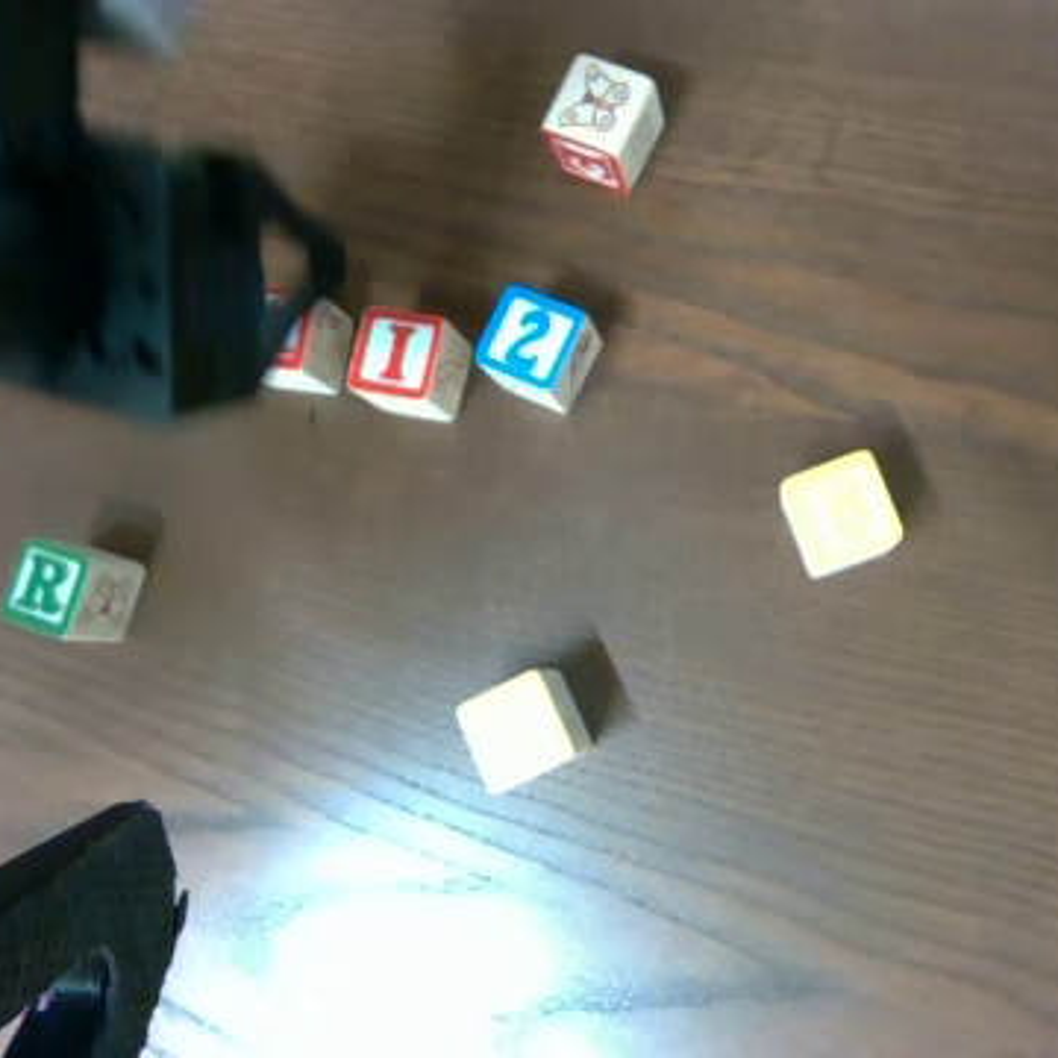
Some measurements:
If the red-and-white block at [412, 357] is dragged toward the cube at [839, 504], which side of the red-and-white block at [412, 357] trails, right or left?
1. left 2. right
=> 1. left
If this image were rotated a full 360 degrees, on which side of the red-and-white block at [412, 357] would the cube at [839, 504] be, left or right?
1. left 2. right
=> 2. right
